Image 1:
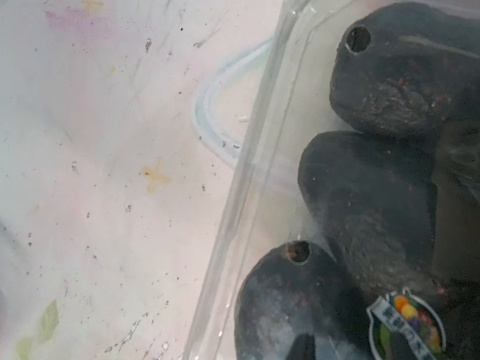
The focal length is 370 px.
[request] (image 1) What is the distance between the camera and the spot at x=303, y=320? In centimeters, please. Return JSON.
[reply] {"answer_cm": 12.9}
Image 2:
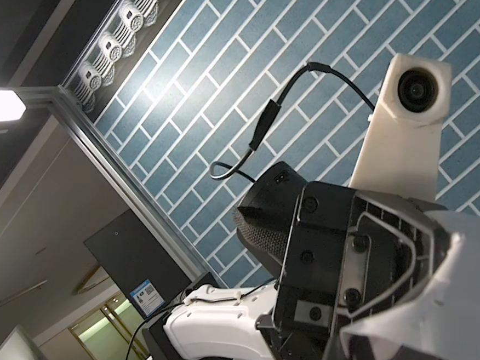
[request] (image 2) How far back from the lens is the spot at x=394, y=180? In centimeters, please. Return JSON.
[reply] {"answer_cm": 18.8}
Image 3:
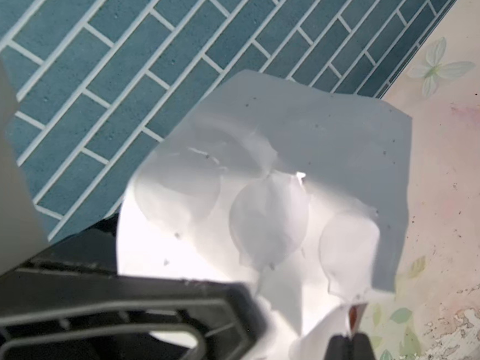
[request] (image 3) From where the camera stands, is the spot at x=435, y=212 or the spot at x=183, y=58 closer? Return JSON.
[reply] {"answer": "spot at x=435, y=212"}
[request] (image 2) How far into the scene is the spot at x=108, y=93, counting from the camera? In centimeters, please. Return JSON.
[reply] {"answer_cm": 85.2}
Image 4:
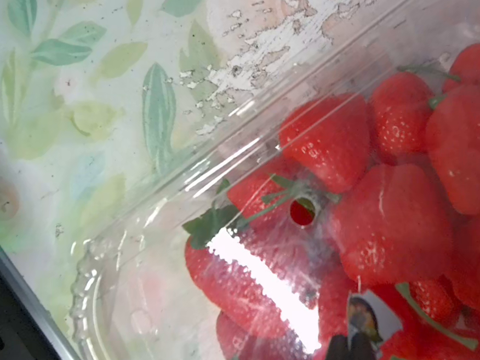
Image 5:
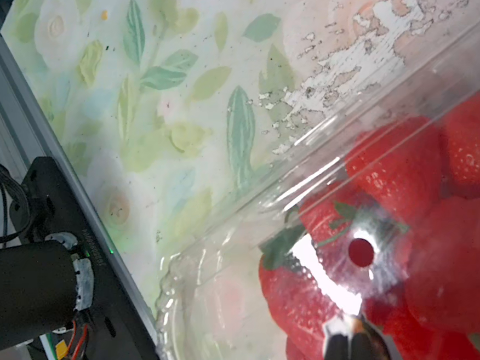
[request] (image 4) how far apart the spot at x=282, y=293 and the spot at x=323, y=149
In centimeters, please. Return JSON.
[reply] {"answer_cm": 5.4}
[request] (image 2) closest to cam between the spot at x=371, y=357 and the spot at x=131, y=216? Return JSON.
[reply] {"answer": "spot at x=371, y=357"}
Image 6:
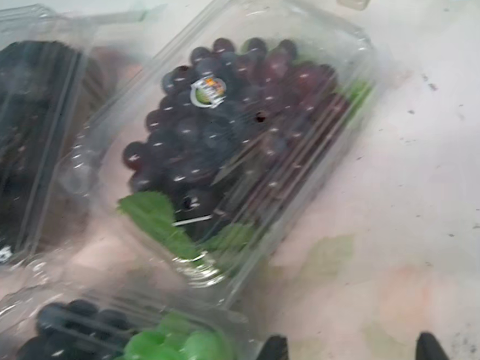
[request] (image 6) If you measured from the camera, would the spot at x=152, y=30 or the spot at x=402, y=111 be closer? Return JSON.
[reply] {"answer": "spot at x=402, y=111"}
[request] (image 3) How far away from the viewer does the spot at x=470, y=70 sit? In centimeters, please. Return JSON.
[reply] {"answer_cm": 46.9}
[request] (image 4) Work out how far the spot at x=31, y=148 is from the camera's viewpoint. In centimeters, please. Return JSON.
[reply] {"answer_cm": 28.4}
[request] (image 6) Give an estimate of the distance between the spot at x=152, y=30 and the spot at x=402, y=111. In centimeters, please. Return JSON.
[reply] {"answer_cm": 29.5}
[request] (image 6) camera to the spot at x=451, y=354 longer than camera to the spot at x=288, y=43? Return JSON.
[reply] {"answer": false}
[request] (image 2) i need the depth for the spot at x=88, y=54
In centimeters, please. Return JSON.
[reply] {"answer_cm": 85.3}
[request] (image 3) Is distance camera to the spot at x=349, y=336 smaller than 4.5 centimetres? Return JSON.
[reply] {"answer": false}
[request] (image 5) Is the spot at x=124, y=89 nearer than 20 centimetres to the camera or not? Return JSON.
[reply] {"answer": false}
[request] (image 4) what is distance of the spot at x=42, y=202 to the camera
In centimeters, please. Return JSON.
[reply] {"answer_cm": 28.2}
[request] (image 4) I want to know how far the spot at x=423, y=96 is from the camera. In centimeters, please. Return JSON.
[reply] {"answer_cm": 14.1}
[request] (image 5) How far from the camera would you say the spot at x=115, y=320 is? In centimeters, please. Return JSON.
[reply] {"answer_cm": 30.9}
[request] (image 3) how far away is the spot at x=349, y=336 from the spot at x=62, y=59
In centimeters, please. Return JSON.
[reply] {"answer_cm": 50.3}
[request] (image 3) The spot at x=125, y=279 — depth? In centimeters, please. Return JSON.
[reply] {"answer_cm": 10.9}
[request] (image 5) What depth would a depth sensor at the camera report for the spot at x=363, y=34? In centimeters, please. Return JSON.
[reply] {"answer_cm": 18.4}
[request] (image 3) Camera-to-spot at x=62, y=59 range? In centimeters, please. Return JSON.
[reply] {"answer_cm": 50.3}
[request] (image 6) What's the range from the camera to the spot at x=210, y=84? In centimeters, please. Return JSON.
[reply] {"answer_cm": 26.7}
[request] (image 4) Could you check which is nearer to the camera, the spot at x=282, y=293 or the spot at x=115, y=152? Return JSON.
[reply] {"answer": "spot at x=282, y=293"}
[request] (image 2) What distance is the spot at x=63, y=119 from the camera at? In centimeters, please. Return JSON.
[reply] {"answer_cm": 88.7}
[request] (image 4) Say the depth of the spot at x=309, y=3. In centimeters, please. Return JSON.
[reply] {"answer_cm": 19.1}
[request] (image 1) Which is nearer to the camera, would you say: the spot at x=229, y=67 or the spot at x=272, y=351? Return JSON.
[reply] {"answer": "spot at x=272, y=351"}
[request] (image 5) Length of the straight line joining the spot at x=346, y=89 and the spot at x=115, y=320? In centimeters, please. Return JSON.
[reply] {"answer_cm": 22.8}
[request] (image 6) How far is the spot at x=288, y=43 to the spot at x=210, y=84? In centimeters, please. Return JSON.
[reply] {"answer_cm": 7.6}
